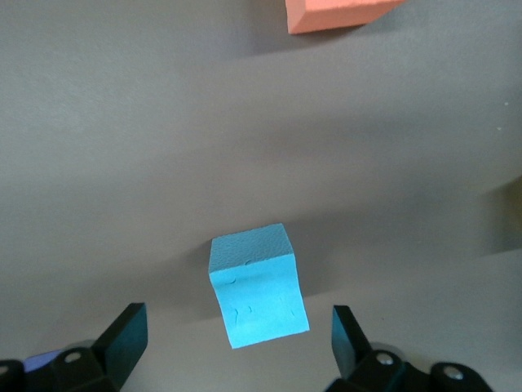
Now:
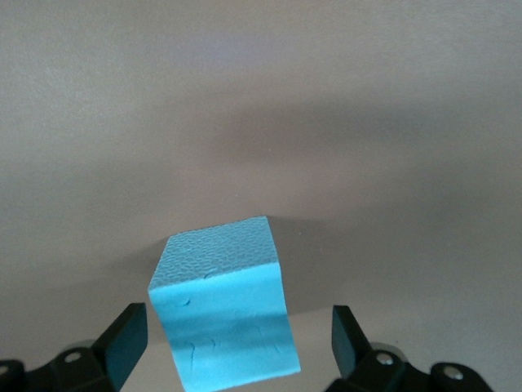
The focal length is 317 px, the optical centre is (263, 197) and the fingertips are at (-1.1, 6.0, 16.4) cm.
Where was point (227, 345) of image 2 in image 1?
[260, 311]
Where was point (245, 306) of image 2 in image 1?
[272, 284]
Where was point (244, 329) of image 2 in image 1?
[271, 300]
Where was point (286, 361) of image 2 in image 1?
[299, 323]
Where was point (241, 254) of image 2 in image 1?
[268, 249]
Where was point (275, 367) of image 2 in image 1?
[292, 327]
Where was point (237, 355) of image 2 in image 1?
[266, 318]
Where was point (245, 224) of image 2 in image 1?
[268, 229]
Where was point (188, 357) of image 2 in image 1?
[233, 319]
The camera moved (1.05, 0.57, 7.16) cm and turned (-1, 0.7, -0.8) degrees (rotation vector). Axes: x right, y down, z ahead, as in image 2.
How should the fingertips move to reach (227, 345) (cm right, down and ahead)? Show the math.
In image 1: (260, 311)
Lens distortion: small
Without the rotation = (260, 311) rotated by (1, -0.7, 0.8) degrees = (255, 305)
Shift in y = 305 - 345 = -40 px
Pixels from centre = 305 - 197 = 108 px
Depth = (focal length · move down - pixels from centre · move ahead) / shift = (317 · 0.57 - 108 · 7.16) / (-40) = (180.69 - 773.28) / (-40) = -592.59 / (-40) = 14.8 cm
Right of the camera = (x - centre x) · depth / focal length = (227 - 263) · 14.8 / 317 = -1.7 cm
Down from the camera = (y - centre y) · depth / focal length = (345 - 197) · 14.8 / 317 = 6.9 cm
From the fingertips = (right, down, depth) - fingertips = (-1.7, 6.9, 14.8) - (-1.1, 6.0, 16.4) = (-0.6, 0.9, -1.6) cm
Between the fingers? yes
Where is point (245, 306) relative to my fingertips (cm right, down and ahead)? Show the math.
In image 1: (272, 284)
Lens distortion: small
Without the rotation = (272, 284) rotated by (1, -0.7, 0.8) degrees = (267, 278)
Shift in y = 278 - 306 = -28 px
Pixels from centre = 278 - 197 = 81 px
Depth = (focal length · move down - pixels from centre · move ahead) / shift = (317 · 0.57 - 81 · 7.16) / (-28) = (180.69 - 579.96) / (-28) = -399.27 / (-28) = 14.3 cm
Right of the camera = (x - centre x) · depth / focal length = (245 - 263) · 14.3 / 317 = -0.8 cm
Down from the camera = (y - centre y) · depth / focal length = (306 - 197) · 14.3 / 317 = 4.9 cm
From the fingertips = (right, down, depth) - fingertips = (-0.8, 4.9, 14.3) - (-1.1, 6.0, 16.4) = (0.3, -1.1, -2.1) cm
Between the fingers? maybe
